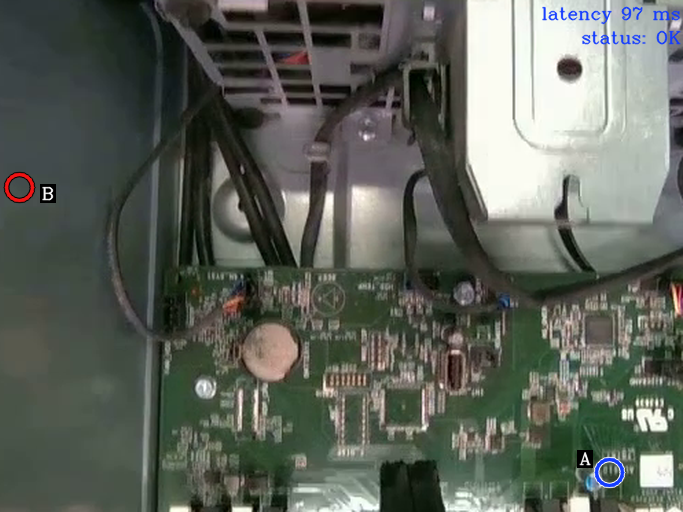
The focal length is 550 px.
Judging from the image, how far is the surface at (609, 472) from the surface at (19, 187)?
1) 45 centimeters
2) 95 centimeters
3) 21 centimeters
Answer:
3)
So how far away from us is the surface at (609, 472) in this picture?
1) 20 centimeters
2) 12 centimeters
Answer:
1)
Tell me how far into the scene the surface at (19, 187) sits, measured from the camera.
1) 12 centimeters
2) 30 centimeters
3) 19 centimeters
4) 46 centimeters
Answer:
1)
